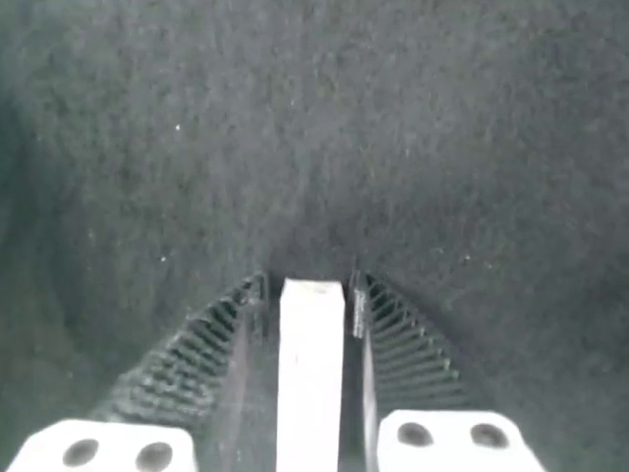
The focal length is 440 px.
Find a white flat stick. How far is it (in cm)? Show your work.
Location: (311, 374)
Opposite edges: (278, 375), (342, 376)
Apparent span = sqrt((342 - 278)^2 + (376 - 375)^2) = 64 px
Real span: about 1.7 cm
Distance from the camera = focal length * real span / apparent span = 440 * 1.7 / 64 = 11.7 cm
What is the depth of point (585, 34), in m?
0.11
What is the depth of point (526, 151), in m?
0.12
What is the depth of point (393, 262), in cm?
12.9
